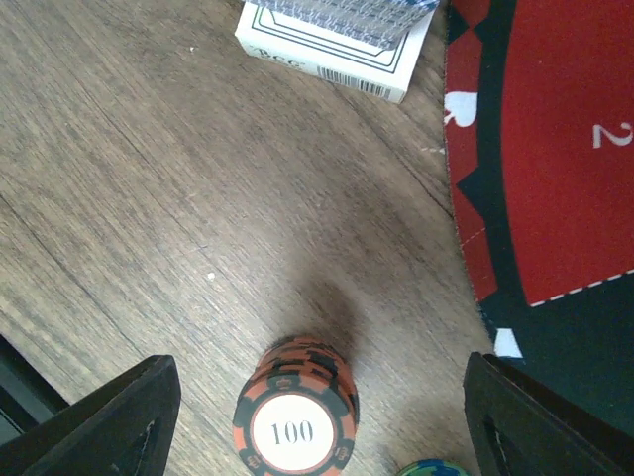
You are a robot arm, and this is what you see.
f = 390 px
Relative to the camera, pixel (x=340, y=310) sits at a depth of 160 mm.
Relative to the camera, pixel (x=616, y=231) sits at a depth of 146 mm.
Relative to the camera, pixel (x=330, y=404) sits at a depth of 120 mm.
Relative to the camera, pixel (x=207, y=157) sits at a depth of 160 mm.
